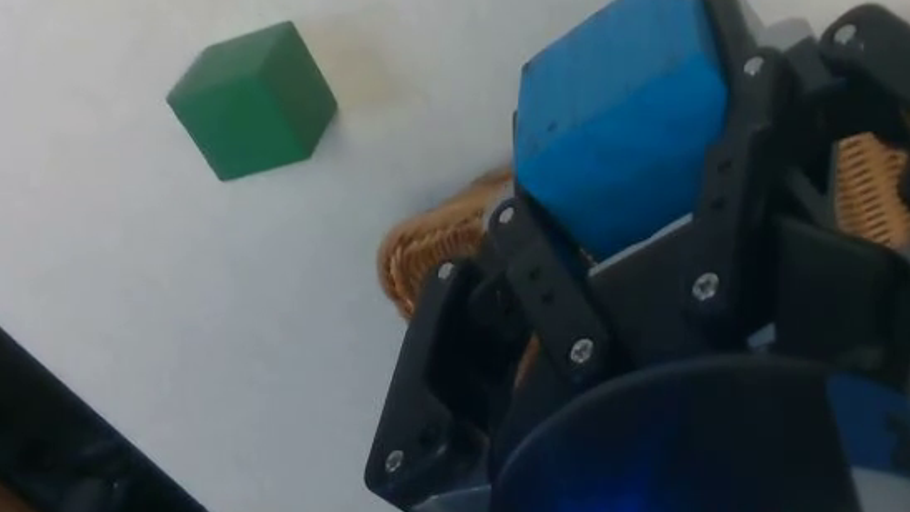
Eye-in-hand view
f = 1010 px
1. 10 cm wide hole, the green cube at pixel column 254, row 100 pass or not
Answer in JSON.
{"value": true}
